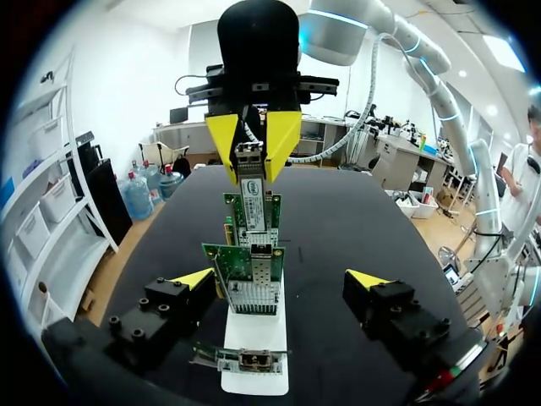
what depth is the point at 375,121 at Answer: 171.8 cm
Estimate the camera's range to the point at 184,79. Answer: 218.8 cm
Need to know the nearer one: the point at 347,282 or the point at 260,209. Answer: the point at 347,282
checking depth order, the point at 303,67 or the point at 264,340 nearer the camera? Answer: the point at 264,340
Distance of the point at 290,194 from the lens? Answer: 48.7 cm
Compute the norm of the vector from the point at 290,194 to the point at 260,209. Answer: 37.0 cm
